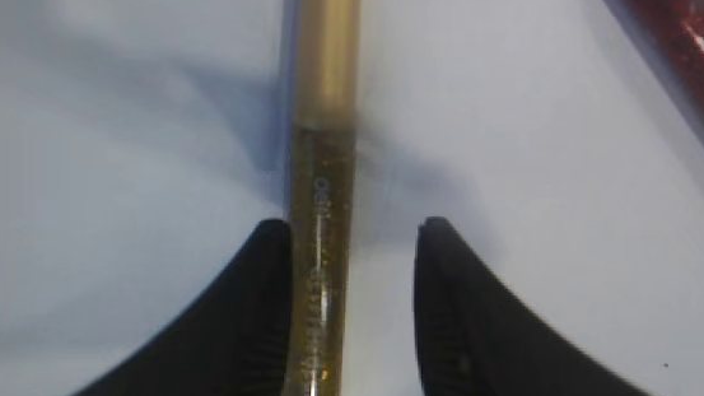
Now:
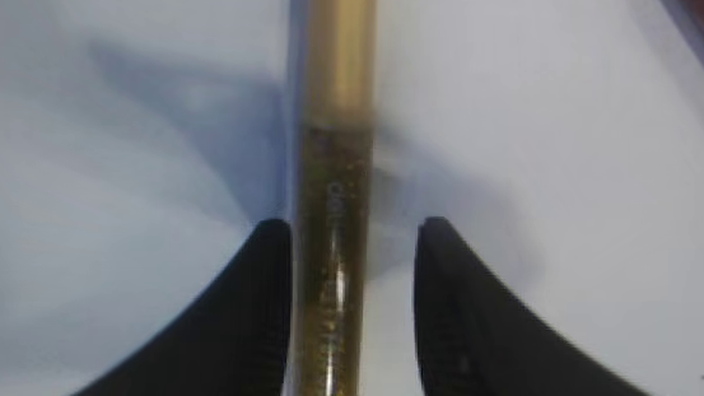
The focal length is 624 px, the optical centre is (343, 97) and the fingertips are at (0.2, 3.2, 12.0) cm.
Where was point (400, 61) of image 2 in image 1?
[381, 68]
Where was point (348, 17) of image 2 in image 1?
[334, 28]
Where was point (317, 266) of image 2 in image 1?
[305, 255]
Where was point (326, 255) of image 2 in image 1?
[312, 244]
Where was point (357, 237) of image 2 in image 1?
[342, 229]
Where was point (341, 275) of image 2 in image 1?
[327, 264]
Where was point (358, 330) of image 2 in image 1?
[342, 314]
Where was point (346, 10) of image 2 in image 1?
[333, 23]
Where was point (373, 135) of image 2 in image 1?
[356, 134]
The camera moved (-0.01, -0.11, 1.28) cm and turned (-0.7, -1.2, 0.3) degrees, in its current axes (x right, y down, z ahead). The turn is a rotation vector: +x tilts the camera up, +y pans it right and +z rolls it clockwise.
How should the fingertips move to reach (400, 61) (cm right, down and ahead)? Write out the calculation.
Match in image 1: (381, 68)
Lens distortion: small
Corrected for the turn = (381, 68) rotated by (0.7, 1.2, -0.3) degrees = (394, 60)
Parallax in x = 394 - 400 = -6 px, too small to triangulate
Depth by eye ≈ 12.2 cm
Right of the camera = (x - centre x) · depth / focal length = (400 - 343) · 12.2 / 624 = 1.1 cm
Down from the camera = (y - centre y) · depth / focal length = (61 - 97) · 12.2 / 624 = -0.7 cm
Offset = (right, down, depth) - fingertips = (1.1, -0.7, 12.2) - (0.2, 3.2, 12.0) = (0.9, -3.9, 0.2) cm
Between the fingers? no
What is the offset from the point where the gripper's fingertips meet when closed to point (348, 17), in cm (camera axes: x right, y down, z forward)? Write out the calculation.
Match in image 1: (334, 28)
Lens distortion: small
Corrected for the turn = (334, 28) rotated by (0.7, 1.2, -0.3) degrees = (347, 20)
Parallax in y = 20 - 17 = 3 px, too small to triangulate
Depth by eye ≈ 10.8 cm
Right of the camera = (x - centre x) · depth / focal length = (348 - 343) · 10.8 / 624 = 0.1 cm
Down from the camera = (y - centre y) · depth / focal length = (17 - 97) · 10.8 / 624 = -1.4 cm
Offset = (right, down, depth) - fingertips = (0.1, -1.4, 10.8) - (0.2, 3.2, 12.0) = (-0.1, -4.6, -1.2) cm
Between the fingers? no
